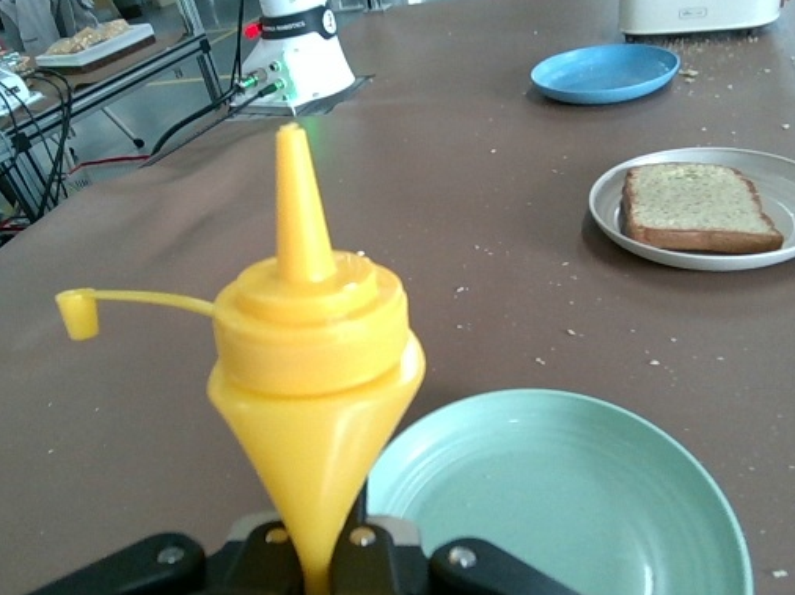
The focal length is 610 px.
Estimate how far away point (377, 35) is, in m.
1.383
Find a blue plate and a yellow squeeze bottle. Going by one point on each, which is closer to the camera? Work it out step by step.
Blue plate: at (615, 73), depth ≈ 88.1 cm
Yellow squeeze bottle: at (318, 374), depth ≈ 11.0 cm
Compare the depths: 11.0 < 88.1
Closer: yellow squeeze bottle
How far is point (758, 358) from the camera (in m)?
0.408
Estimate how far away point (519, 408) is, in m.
0.386
